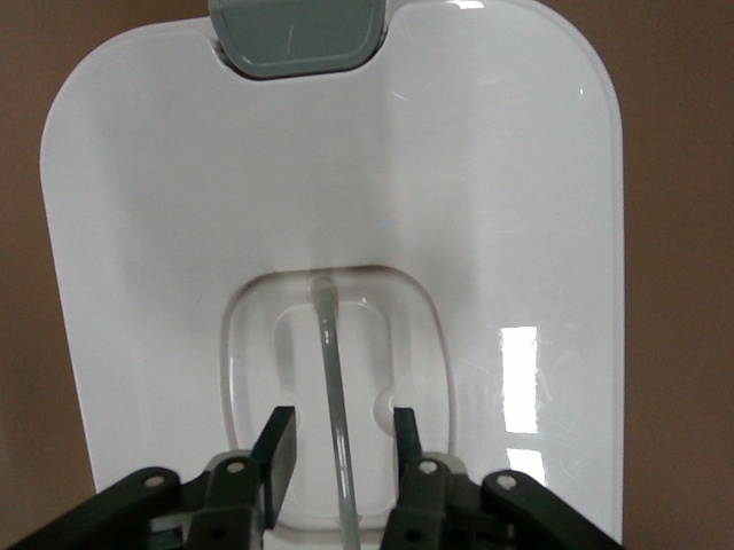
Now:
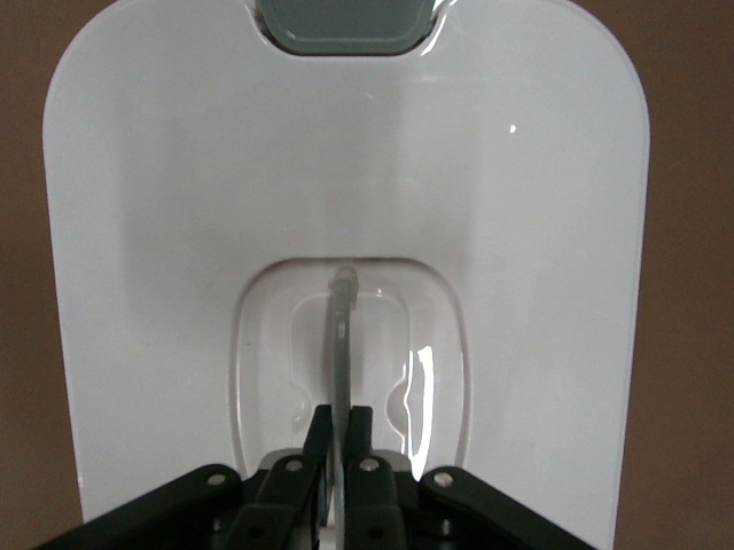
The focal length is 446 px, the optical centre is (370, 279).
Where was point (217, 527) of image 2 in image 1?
on the gripper
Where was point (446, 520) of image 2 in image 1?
on the gripper
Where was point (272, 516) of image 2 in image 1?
on the gripper
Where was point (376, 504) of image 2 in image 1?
on the gripper
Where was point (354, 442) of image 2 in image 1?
on the gripper
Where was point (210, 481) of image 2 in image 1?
on the gripper
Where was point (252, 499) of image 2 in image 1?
on the gripper
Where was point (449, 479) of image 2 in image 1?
on the gripper
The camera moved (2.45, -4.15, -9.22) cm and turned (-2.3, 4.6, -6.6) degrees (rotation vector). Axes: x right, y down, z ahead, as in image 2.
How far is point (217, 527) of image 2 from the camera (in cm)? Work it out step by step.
Match in image 1: it moves with the camera, so can't triangulate
Depth by eye ≈ 10.7 cm
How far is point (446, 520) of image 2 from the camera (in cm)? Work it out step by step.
Match in image 1: it moves with the camera, so can't triangulate
Depth by eye ≈ 10.4 cm
